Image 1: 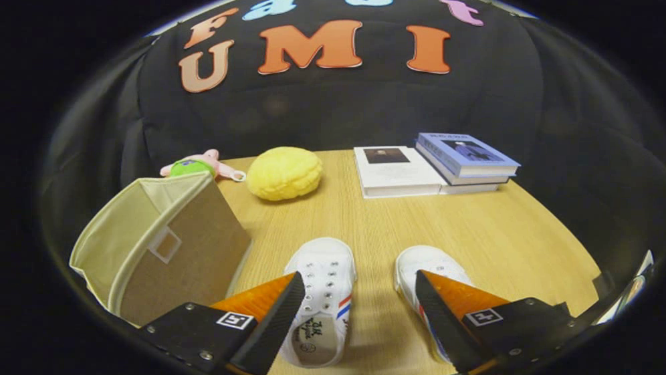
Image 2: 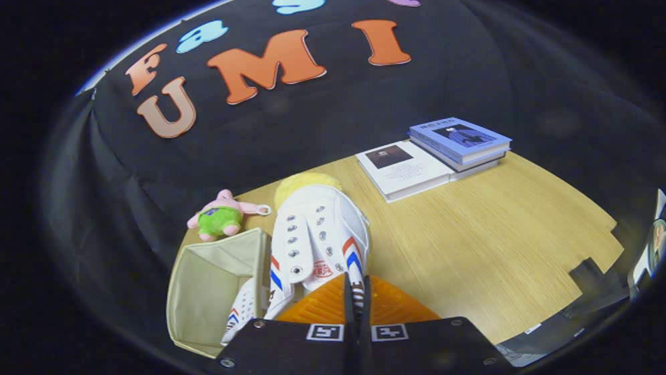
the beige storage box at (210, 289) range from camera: 31.1 centimeters.
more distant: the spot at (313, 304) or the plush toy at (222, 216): The plush toy at (222, 216).
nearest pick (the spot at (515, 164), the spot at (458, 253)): The spot at (458, 253).
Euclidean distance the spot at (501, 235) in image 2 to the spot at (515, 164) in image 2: 29.1 centimeters.
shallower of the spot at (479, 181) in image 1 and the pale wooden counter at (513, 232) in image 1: The pale wooden counter at (513, 232) in image 1.
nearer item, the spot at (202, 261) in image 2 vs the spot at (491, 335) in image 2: The spot at (491, 335) in image 2.
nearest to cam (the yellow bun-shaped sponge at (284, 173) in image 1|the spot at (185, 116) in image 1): The yellow bun-shaped sponge at (284, 173) in image 1.
